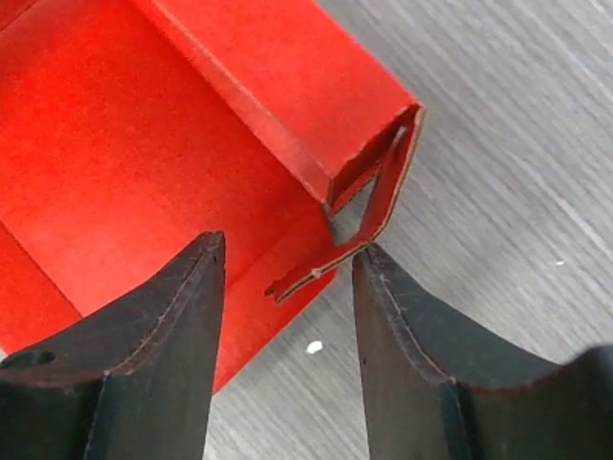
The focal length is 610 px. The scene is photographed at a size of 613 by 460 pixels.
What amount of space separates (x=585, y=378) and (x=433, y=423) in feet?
0.091

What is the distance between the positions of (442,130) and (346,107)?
0.281ft

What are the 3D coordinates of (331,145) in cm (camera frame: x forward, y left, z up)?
(11.6, -0.5, 1.6)

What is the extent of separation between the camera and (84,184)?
0.195m

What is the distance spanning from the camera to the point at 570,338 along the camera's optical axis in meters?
0.197

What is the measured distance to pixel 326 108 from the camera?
0.383 feet

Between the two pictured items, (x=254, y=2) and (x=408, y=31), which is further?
(x=408, y=31)

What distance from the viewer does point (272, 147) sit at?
0.642 feet

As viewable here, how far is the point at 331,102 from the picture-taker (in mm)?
117

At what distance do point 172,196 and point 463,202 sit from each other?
0.094 meters

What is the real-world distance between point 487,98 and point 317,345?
9.7 centimetres

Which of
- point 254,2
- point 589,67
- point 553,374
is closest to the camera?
point 553,374

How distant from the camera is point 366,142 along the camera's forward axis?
0.384 feet

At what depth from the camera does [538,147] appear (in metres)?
0.193

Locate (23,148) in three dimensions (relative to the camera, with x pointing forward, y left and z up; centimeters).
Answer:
(19.5, 9.3, 2.7)

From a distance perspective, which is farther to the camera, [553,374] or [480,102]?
[480,102]

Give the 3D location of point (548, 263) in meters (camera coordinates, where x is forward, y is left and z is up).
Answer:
(0.195, -0.077, -0.010)

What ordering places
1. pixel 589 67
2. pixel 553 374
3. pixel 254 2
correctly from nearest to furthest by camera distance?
pixel 553 374, pixel 254 2, pixel 589 67

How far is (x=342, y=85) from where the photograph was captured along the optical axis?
0.118 m

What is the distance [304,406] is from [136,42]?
0.438 ft

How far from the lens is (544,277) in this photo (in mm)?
196

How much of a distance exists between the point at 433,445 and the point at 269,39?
0.084 m

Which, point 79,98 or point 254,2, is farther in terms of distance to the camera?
point 79,98
